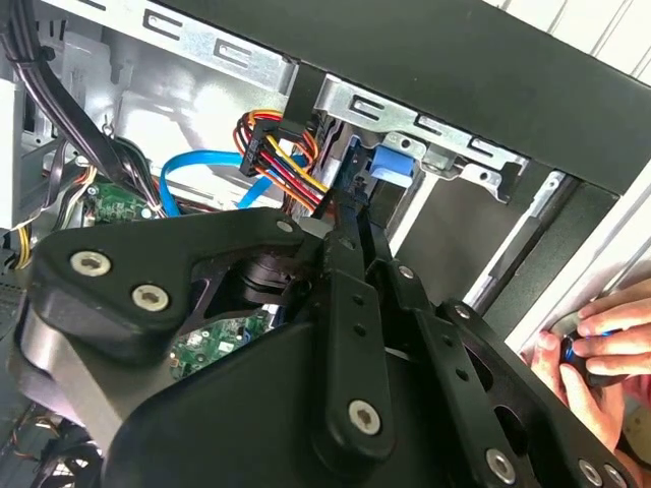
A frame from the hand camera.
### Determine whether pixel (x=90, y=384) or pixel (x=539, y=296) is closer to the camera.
pixel (x=90, y=384)

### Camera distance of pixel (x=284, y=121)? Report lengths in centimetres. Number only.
13.9

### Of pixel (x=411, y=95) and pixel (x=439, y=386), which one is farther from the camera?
pixel (x=411, y=95)

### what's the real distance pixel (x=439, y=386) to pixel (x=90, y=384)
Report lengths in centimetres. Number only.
6.3

